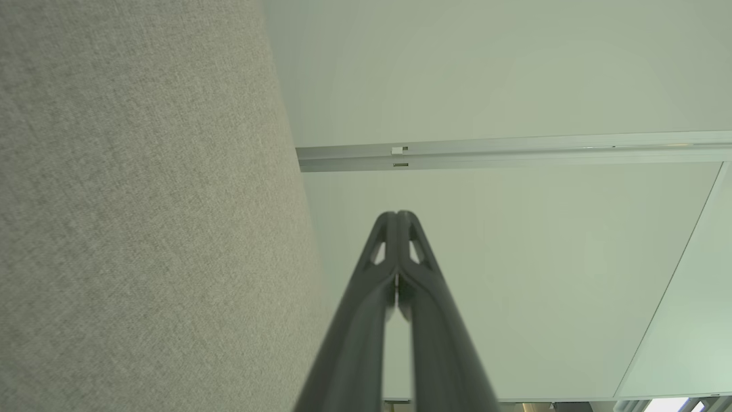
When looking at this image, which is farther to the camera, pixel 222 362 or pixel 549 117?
pixel 549 117

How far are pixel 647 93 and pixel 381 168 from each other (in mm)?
546

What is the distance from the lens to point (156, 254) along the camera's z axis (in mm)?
186

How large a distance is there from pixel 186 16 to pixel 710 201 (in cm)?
100.3

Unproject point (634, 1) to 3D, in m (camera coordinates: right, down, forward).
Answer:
(0.459, -0.350, 0.515)

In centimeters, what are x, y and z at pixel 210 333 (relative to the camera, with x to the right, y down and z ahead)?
(-10.6, 8.7, 22.9)

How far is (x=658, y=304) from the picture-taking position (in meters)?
0.817

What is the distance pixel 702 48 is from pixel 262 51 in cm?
74.8

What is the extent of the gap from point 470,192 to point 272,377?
57.6 centimetres

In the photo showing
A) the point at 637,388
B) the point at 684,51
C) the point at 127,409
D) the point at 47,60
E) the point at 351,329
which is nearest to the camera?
the point at 351,329

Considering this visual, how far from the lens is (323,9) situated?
60.5cm

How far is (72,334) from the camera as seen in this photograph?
0.143m

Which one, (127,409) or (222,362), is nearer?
(127,409)

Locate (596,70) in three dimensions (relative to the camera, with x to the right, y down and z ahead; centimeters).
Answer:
(42.8, -25.4, 57.7)

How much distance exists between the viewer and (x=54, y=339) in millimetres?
136

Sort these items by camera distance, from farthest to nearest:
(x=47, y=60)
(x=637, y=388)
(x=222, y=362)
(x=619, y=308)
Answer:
(x=637, y=388)
(x=619, y=308)
(x=222, y=362)
(x=47, y=60)

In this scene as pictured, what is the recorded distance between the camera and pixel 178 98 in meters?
0.202

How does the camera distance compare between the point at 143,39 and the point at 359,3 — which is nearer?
the point at 143,39

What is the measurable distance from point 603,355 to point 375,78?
1.023m

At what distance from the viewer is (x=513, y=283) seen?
0.856 metres

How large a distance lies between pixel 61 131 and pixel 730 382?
1633 mm

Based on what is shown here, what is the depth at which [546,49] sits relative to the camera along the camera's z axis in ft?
1.889

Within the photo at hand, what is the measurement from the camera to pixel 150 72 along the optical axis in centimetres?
18.2
